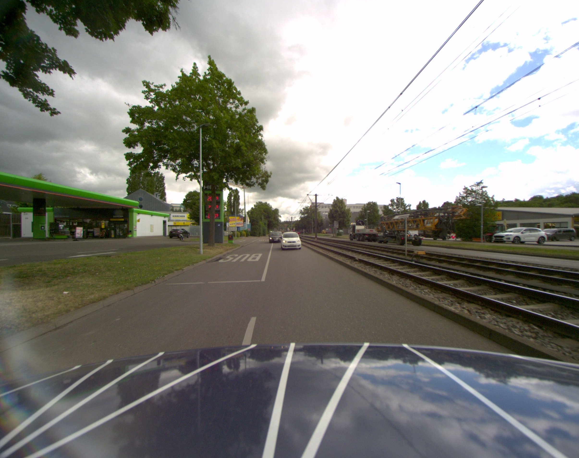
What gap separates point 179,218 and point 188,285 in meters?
56.8

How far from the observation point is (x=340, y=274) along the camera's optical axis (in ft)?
26.3

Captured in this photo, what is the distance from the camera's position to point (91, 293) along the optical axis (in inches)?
218

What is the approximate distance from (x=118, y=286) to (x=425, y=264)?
436 inches

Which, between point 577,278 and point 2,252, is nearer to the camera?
point 577,278

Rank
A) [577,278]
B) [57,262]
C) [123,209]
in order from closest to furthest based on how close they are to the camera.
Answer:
[577,278] < [57,262] < [123,209]

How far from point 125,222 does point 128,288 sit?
3219 centimetres

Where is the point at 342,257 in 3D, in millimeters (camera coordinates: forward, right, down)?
(12237, 3008, 1603)

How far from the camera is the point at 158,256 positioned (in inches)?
469

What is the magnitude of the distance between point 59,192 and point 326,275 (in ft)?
89.0

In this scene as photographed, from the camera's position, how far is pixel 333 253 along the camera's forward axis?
14287 mm

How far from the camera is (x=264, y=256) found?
1478cm

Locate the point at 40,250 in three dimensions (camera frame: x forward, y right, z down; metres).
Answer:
(13.98, -15.62, 1.34)

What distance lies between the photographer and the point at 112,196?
27.8m

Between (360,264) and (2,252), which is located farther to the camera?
(2,252)

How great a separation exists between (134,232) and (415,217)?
122 ft

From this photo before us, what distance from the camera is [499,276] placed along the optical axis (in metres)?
7.00

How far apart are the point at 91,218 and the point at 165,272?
33.3m

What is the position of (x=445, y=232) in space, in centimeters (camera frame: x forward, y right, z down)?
(1802, 1299, 28)

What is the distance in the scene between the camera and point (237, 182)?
1872 cm

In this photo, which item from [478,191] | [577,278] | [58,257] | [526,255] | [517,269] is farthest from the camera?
[478,191]

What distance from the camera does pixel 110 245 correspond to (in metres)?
18.7

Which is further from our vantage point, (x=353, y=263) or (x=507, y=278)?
(x=353, y=263)
